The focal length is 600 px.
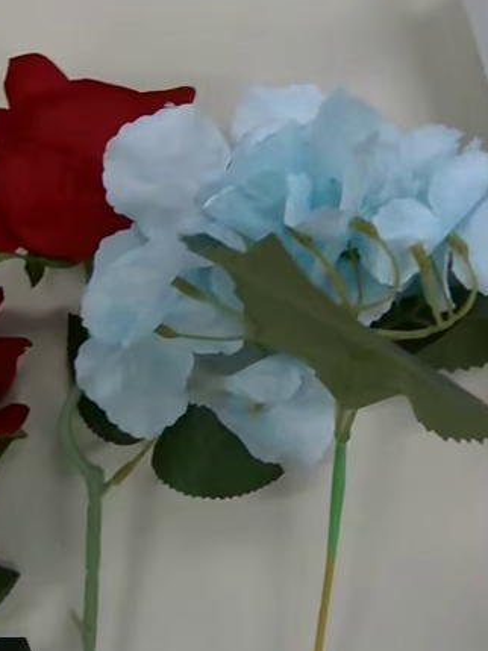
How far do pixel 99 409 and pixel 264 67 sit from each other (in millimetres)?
150

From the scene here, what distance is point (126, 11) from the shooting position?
24.6 cm

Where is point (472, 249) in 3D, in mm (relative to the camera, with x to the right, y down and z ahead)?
(73, -24, 190)

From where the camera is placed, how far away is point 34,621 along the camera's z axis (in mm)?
247

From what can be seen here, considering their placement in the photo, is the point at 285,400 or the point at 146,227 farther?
the point at 285,400

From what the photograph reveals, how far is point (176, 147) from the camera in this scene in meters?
0.17

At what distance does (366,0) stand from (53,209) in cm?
15.2

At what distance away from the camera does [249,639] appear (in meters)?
0.24

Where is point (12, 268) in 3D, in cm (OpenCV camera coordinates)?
(-9.4, -2.3, 24.8)

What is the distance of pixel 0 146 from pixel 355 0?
14.9 centimetres

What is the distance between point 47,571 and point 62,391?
0.252ft

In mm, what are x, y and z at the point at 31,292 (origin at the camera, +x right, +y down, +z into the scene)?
(-87, -13, 248)

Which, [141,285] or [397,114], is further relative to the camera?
[397,114]

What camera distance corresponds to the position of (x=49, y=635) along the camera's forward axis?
0.811 ft

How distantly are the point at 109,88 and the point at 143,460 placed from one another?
0.14 metres

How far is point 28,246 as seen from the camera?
7.69 inches

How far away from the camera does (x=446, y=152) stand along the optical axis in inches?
7.23

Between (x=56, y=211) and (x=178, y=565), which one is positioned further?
(x=178, y=565)

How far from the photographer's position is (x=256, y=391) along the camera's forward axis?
0.704 feet

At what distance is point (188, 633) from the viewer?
0.801ft

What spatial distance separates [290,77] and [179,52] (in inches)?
1.79
